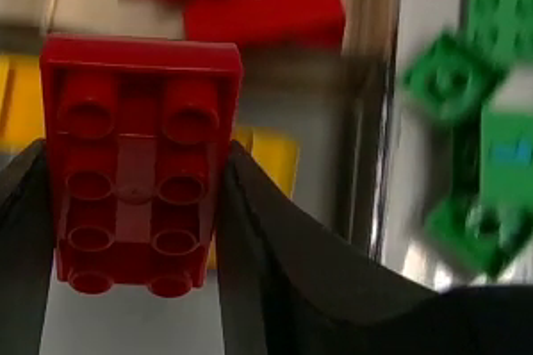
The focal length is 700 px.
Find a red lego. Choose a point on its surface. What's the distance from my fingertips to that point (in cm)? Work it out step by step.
Where the fingertips would meet: at (138, 158), depth ≈ 14.9 cm
Red lego: at (138, 109), depth ≈ 12.0 cm
Forward = object depth − fingertip depth = 12.0 − 14.9 = -2.9 cm
Right of the fingertips ≈ 0.1 cm
Down from the fingertips ≈ -1.1 cm
Straight-line distance = √(forward² + right² + down²) = √((-2.9)² + 0.1² + (-1.1)²) = 3.1 cm
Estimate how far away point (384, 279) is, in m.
0.08
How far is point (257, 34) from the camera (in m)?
0.27
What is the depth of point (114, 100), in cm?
11.5
